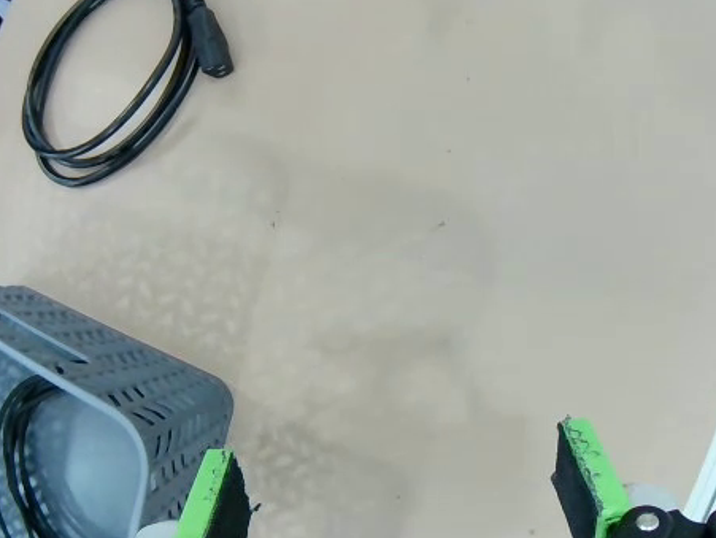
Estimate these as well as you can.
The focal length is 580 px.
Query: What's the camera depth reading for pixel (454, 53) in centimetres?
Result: ~32.9 cm.
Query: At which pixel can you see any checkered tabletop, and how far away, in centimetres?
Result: No checkered tabletop visible.
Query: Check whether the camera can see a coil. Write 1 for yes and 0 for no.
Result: 1
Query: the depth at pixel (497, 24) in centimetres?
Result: ~32.4 cm.
